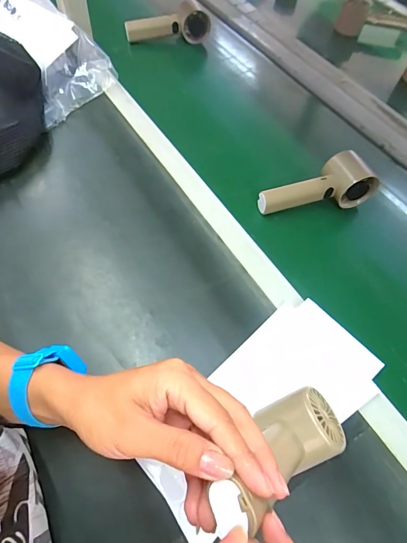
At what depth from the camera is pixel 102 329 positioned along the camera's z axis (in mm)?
381

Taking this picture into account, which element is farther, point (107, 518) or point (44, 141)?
point (44, 141)

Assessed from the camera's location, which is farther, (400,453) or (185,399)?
(400,453)

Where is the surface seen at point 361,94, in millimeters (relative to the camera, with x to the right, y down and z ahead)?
(286, -319, 623)

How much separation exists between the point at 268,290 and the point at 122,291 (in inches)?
6.76

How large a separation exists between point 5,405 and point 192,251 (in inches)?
9.90

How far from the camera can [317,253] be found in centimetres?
52.6

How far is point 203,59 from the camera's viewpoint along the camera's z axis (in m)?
0.680

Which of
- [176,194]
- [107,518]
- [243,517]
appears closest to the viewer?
[243,517]

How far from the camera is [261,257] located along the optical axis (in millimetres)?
433

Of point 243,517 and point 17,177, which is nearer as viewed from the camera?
point 243,517

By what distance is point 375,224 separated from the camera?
1.636 ft

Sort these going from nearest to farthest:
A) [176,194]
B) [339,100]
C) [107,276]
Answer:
[107,276] → [176,194] → [339,100]

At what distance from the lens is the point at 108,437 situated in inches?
7.77

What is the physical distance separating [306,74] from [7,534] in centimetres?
76.8

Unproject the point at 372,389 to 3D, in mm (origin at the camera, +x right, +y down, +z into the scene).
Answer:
(169, 118, 346)

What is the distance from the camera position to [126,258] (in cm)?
42.6

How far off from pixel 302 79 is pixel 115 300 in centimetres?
55.0

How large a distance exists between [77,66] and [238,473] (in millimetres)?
654

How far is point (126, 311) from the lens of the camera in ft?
1.284

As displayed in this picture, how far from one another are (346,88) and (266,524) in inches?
27.26

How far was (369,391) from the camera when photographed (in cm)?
34.5

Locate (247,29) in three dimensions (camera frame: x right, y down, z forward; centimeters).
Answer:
(9.2, -50.6, 72.3)
